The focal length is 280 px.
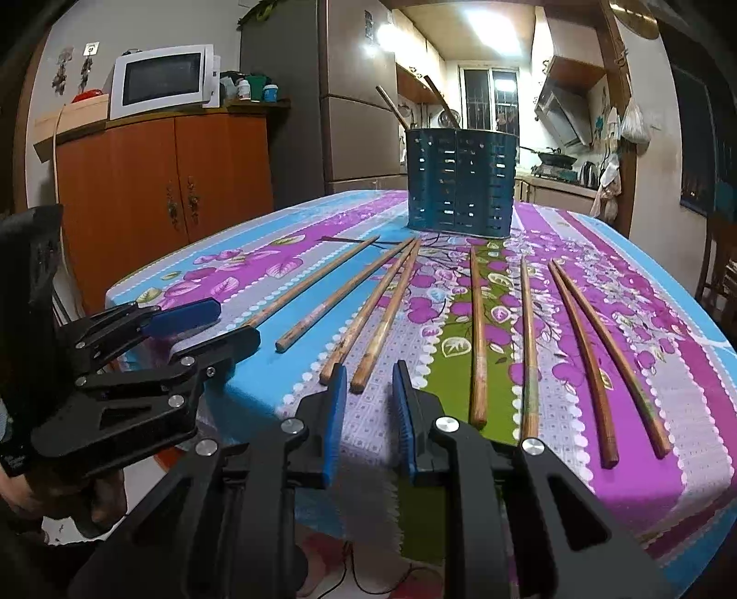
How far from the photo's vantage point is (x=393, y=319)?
7.06 inches

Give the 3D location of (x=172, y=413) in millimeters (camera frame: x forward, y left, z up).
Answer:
(79, 72, -39)

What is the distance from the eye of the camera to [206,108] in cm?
65.7

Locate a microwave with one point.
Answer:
(161, 83)

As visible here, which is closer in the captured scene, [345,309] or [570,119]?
[345,309]

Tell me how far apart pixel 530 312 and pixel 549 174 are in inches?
87.79

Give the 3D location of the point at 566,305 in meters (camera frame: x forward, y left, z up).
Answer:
(0.179, -0.152, 0.000)

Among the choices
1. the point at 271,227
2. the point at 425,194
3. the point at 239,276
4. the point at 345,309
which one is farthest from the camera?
the point at 271,227

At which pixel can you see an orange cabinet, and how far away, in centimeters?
[171, 184], 65.5 centimeters

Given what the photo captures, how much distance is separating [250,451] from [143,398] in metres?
0.06

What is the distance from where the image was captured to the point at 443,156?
31.1 centimetres

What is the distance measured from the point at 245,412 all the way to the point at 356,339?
75mm

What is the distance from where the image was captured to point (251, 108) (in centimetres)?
80.2

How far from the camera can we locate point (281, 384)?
0.13 metres

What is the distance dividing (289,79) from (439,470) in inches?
51.43

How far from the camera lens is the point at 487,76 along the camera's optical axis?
247.1cm

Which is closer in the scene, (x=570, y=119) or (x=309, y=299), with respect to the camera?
(x=309, y=299)

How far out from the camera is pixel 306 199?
1.07 metres

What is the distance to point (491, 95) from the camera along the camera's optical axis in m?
2.60
